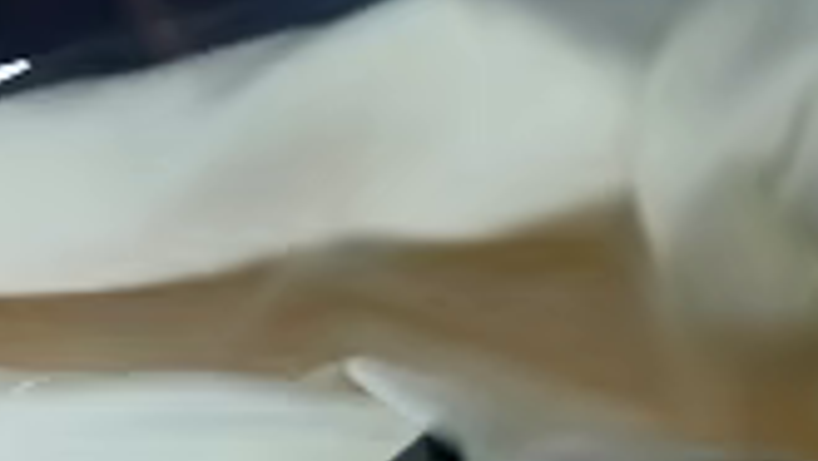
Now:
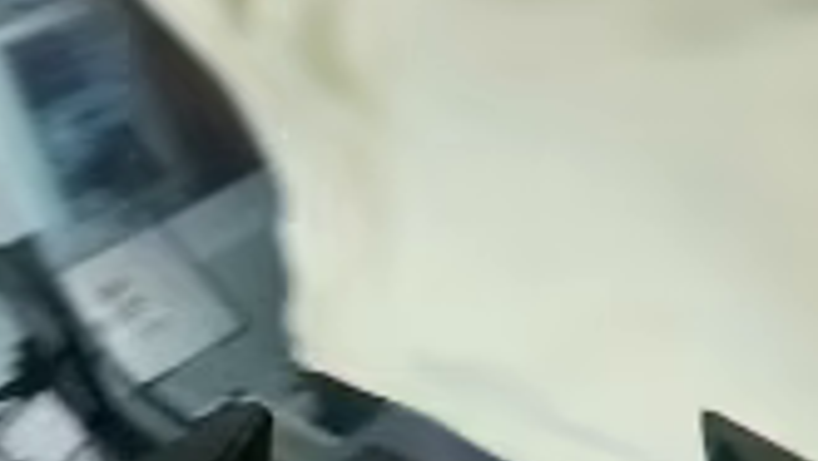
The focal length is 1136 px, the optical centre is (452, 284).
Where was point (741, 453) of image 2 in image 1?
on the gripper
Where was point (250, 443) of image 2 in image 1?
on the gripper
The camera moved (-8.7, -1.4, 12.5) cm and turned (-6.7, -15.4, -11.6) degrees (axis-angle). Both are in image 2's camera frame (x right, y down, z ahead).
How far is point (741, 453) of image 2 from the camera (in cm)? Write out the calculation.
Same point in image 1: it moves with the camera, so can't triangulate
Depth by eye ≈ 14.8 cm
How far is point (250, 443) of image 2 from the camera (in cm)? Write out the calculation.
Same point in image 1: it moves with the camera, so can't triangulate
Depth by eye ≈ 15.5 cm
